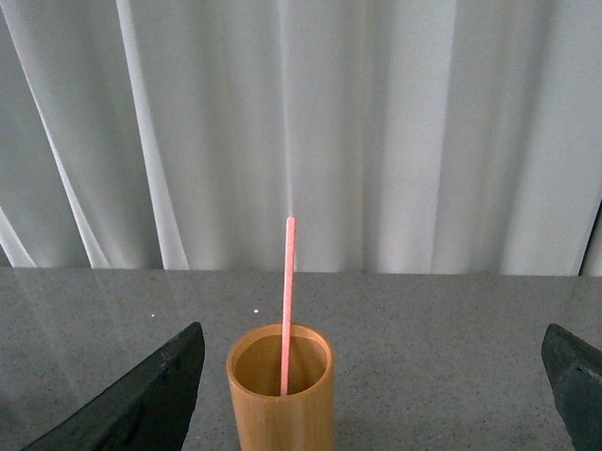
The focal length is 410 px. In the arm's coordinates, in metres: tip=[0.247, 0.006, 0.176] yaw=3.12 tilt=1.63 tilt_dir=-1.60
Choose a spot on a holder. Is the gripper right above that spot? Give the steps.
Holder: at (281, 403)
Spot straight below the gripper: below the image
Offset right in the image ~ -0.047 m
Offset up in the image ~ 0.122 m
Image right, in the arm's axes = (cos(yaw), sin(yaw)) = (cos(3.12), sin(3.12)) = (-1.000, 0.022)
Image up, in the arm's axes = (-sin(yaw), cos(yaw)) = (-0.022, -1.000)
Move = offset right * image right + offset up * image up = -0.047 * (-1.000, 0.022) + 0.122 * (-0.022, -1.000) = (0.044, -0.123) m
Goal = tip + move = (0.247, 0.006) + (0.044, -0.123) = (0.291, -0.117) m
Length of the move = sqrt(0.044**2 + (-0.123)**2) = 0.131 m
Lined up (within 0.02 m)? 0.131 >= 0.02, so no
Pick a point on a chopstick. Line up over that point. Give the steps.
Chopstick: at (288, 300)
Spot straight below the gripper: below the image
Offset right in the image ~ -0.047 m
Offset up in the image ~ 0.200 m
Image right, in the arm's axes = (cos(yaw), sin(yaw)) = (cos(3.12), sin(3.12)) = (-1.000, 0.022)
Image up, in the arm's axes = (-sin(yaw), cos(yaw)) = (-0.022, -1.000)
Move = offset right * image right + offset up * image up = -0.047 * (-1.000, 0.022) + 0.200 * (-0.022, -1.000) = (0.043, -0.201) m
Goal = tip + move = (0.247, 0.006) + (0.043, -0.201) = (0.290, -0.195) m
Length of the move = sqrt(0.043**2 + (-0.201)**2) = 0.206 m
Lined up before moving (within 0.02 m)? 0.206 >= 0.02, so no
